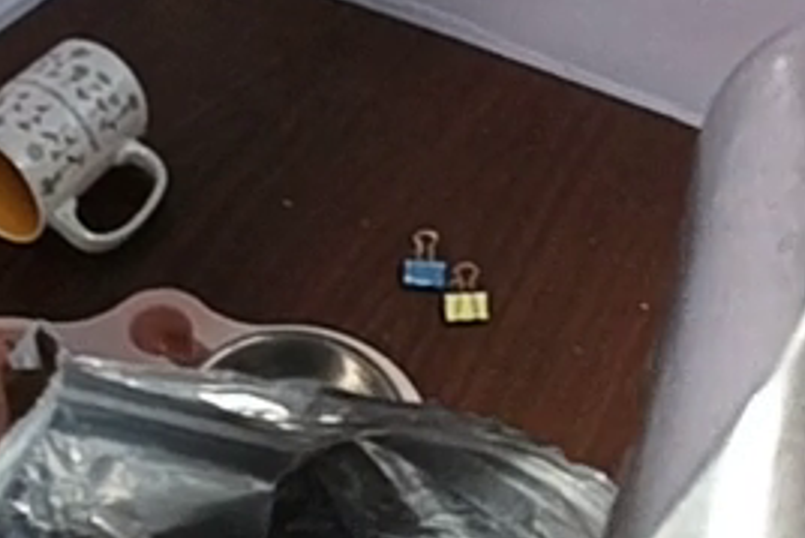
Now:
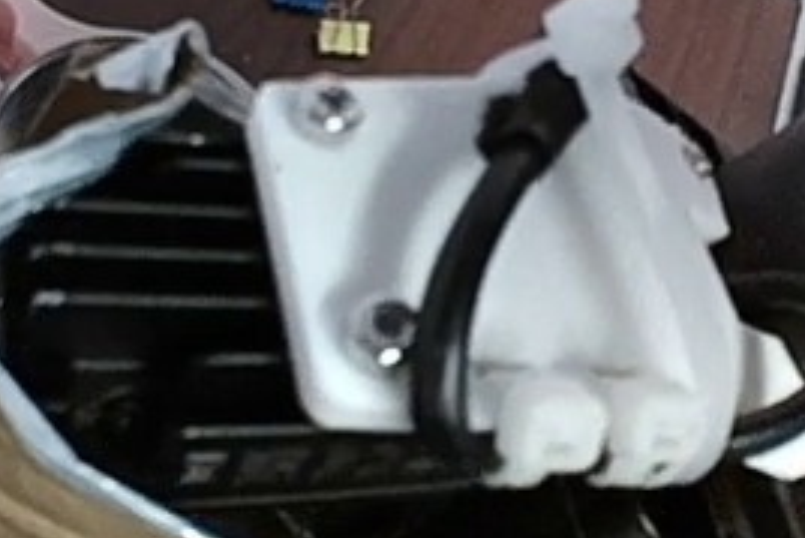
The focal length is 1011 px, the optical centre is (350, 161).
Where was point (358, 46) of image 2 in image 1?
[479, 312]
